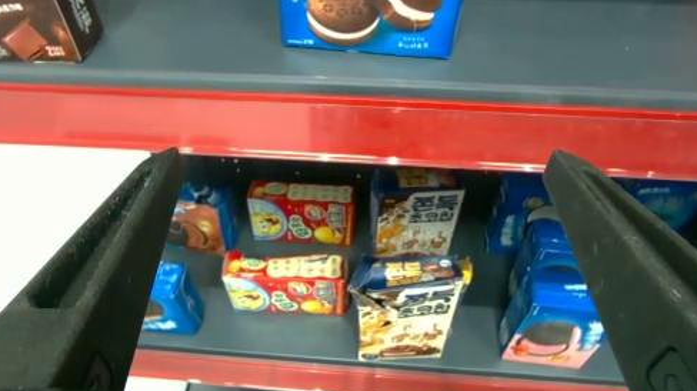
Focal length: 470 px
camera depth of the surface at <180, 50> = 0.297 metres
distance from the surface at <180, 50> to the surface at <334, 236> = 0.414 metres
the surface at <100, 120> vs the surface at <207, 373> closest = The surface at <100, 120>
the surface at <579, 229> observed depth = 0.113 metres
distance camera to the surface at <334, 236> = 0.671 metres
